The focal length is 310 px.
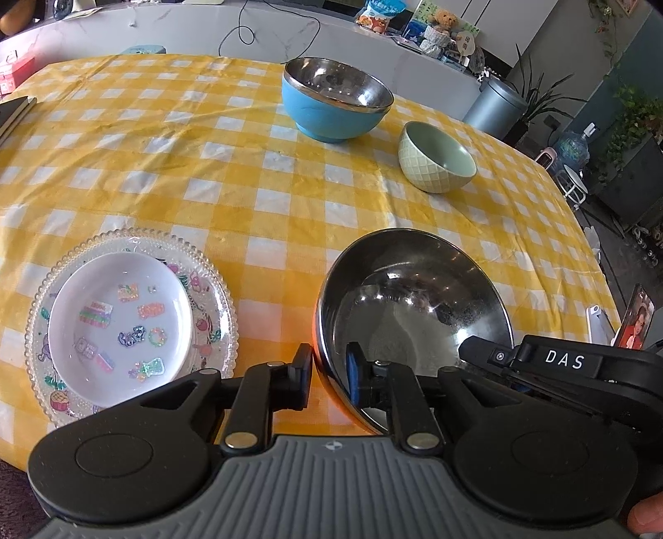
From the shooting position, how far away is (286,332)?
20.9 cm

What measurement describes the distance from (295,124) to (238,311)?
0.251m

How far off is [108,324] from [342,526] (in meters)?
0.186

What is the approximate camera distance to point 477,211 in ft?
1.213

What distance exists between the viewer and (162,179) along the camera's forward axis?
0.787ft

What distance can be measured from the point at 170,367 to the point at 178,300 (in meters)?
0.042

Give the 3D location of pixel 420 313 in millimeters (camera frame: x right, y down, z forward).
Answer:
(58, 24, 198)

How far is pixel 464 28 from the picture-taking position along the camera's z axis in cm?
119.4

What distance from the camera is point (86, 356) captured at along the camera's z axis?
0.142 metres

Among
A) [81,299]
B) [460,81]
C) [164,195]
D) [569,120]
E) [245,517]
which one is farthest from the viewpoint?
[569,120]

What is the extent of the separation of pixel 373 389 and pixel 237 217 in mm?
195

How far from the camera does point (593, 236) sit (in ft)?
2.774

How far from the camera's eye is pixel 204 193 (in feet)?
0.812

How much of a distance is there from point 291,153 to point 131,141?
6.95 inches

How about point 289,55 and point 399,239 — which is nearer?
point 399,239

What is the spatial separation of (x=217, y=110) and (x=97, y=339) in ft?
0.957

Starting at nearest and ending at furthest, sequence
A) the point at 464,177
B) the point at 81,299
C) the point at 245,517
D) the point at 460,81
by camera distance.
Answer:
the point at 245,517 < the point at 81,299 < the point at 464,177 < the point at 460,81

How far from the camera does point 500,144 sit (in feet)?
1.852

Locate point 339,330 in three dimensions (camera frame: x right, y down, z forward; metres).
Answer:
(0.004, 0.029, 0.165)

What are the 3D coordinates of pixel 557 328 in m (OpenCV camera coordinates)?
(0.282, 0.066, 0.309)

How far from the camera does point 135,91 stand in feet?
0.975

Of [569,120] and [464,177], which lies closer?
[464,177]

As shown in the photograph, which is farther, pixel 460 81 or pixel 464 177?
pixel 460 81
